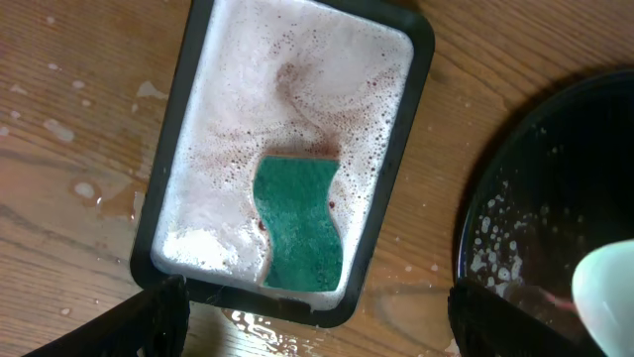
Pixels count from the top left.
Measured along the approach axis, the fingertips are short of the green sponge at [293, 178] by 17.4 centimeters.
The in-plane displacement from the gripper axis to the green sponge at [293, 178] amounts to 2.1 centimeters to the left and 4.8 centimeters down.
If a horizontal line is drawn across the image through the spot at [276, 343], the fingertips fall above it.
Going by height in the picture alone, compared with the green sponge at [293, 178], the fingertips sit lower.
